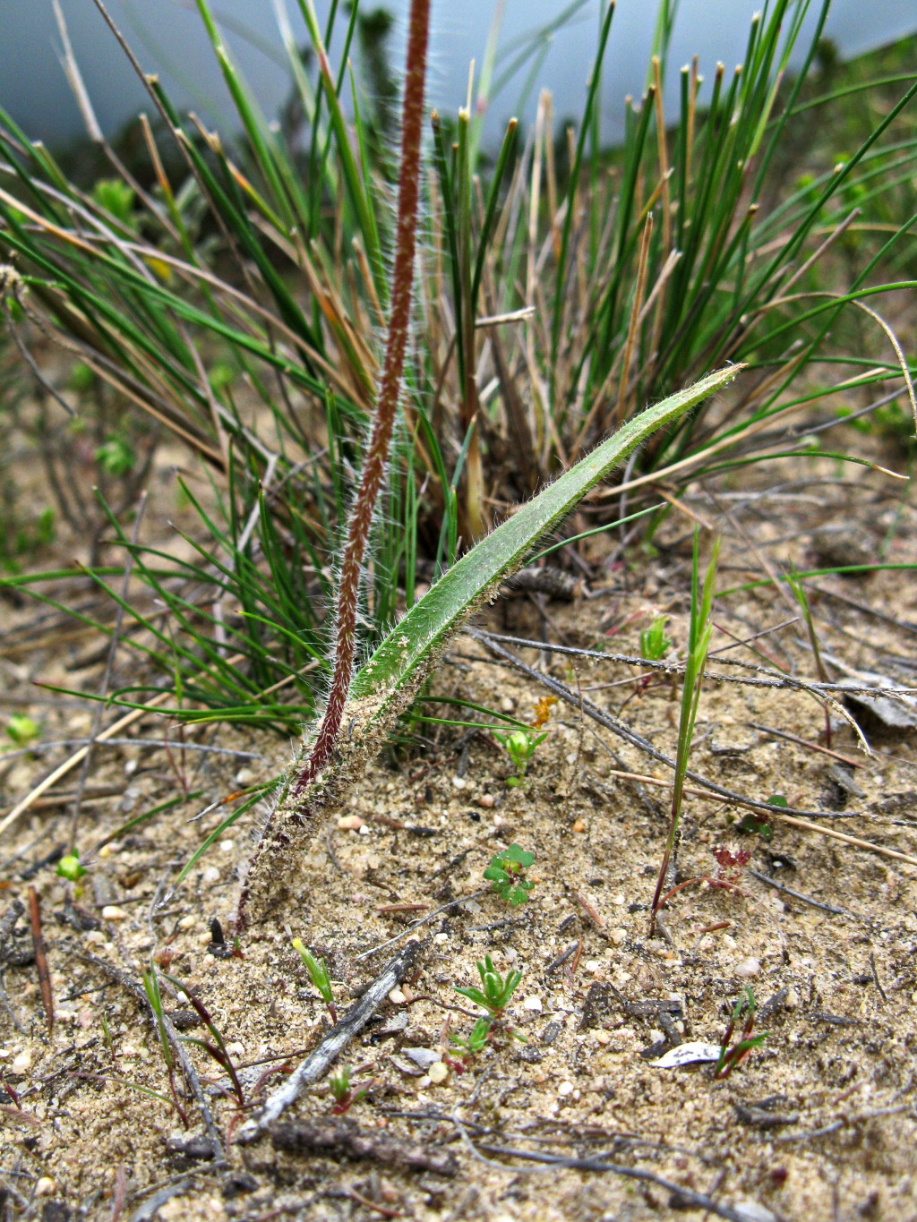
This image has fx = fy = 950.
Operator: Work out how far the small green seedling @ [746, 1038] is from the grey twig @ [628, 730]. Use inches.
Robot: 1.9 inches.
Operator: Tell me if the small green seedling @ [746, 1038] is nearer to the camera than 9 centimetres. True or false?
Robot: False.
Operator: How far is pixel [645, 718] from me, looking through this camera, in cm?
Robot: 16.6 centimetres.
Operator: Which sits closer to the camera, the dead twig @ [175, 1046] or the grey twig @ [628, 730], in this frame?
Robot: The dead twig.
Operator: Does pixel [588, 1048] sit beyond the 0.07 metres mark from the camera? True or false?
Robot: True.
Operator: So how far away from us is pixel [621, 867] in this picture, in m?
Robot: 0.146 metres.
